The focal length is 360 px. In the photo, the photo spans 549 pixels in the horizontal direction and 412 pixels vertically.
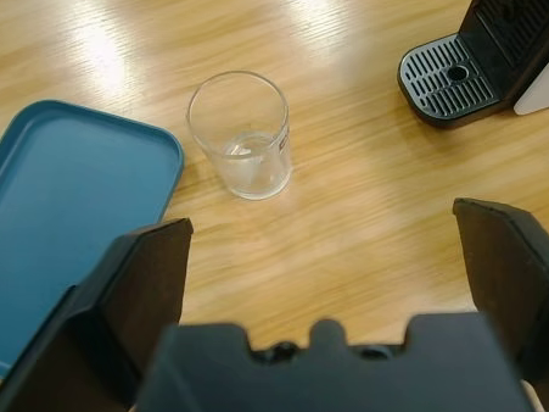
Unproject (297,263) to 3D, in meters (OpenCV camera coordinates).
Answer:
(0.020, 0.050, 0.312)

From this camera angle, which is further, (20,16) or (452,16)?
(20,16)

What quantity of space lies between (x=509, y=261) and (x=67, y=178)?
1.228 ft

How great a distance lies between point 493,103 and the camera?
32.1 cm

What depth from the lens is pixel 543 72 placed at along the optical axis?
0.930ft

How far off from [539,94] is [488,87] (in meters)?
0.043

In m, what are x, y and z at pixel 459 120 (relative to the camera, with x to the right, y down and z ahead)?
(0.169, -0.079, 0.325)

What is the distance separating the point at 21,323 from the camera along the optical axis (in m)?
0.316

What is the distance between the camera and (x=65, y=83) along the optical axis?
40.2 cm

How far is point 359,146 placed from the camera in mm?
347

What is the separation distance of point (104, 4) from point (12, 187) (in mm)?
220

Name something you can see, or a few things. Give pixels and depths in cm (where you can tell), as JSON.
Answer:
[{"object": "teal tray", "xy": [28, 235], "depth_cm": 34.4}, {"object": "glass", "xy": [239, 135]}]

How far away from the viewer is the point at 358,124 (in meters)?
0.356

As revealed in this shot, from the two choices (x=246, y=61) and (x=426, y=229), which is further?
(x=246, y=61)

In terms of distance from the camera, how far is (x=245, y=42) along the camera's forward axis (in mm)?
403

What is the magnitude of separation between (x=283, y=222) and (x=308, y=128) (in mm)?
99

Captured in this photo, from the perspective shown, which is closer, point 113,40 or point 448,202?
point 448,202

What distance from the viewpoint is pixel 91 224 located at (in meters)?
0.342
